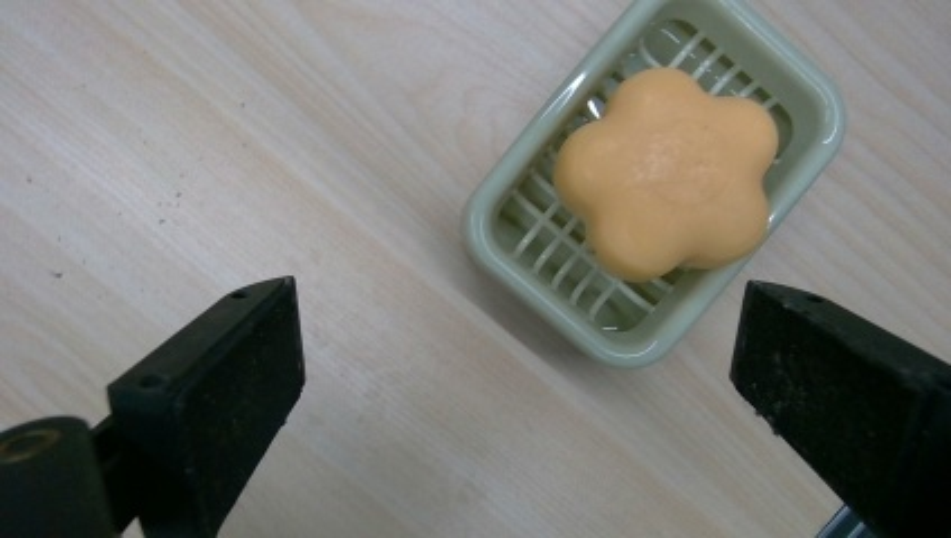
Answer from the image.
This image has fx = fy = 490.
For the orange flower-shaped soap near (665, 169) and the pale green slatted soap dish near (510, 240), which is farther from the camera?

The pale green slatted soap dish is the more distant one.

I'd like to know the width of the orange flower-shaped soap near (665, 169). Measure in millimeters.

My estimate is 62 millimeters.

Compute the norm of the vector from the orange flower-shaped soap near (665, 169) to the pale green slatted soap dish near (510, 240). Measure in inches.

roughly 2.3 inches

